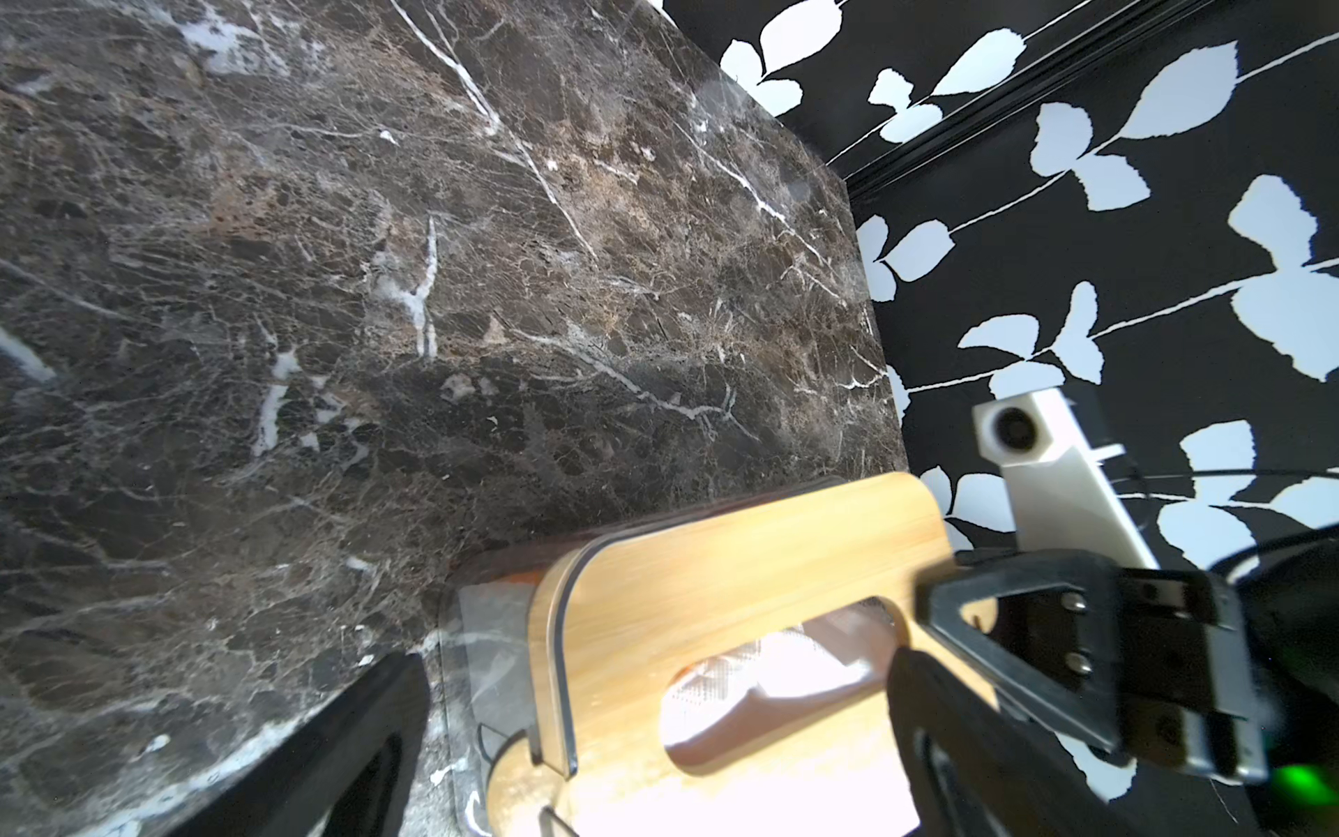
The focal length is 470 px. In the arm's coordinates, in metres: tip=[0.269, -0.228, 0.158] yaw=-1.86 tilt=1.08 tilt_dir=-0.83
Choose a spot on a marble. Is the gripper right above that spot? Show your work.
Marble: at (434, 280)
Going straight down, the gripper lands at: (410, 642)
Error right in the image ≈ -0.019 m (measured parallel to the ground, though from here the point appears right of the landing spot)
Error up in the image ≈ 0.153 m
Image right, in the arm's axes = (cos(yaw), sin(yaw)) = (cos(-1.86), sin(-1.86)) = (-0.285, -0.958)
Image up, in the arm's axes = (-sin(yaw), cos(yaw)) = (0.958, -0.285)
Move = error right × image right + error up × image up = -0.019 × (-0.285, -0.958) + 0.153 × (0.958, -0.285) = (0.152, -0.025) m
New position = tip + move = (0.269, -0.228) + (0.152, -0.025) = (0.421, -0.253) m
Length of the move = √(0.152² + (-0.025)²) = 0.154 m
Lined up (within 0.02 m)? 0.154 ≥ 0.02, so no
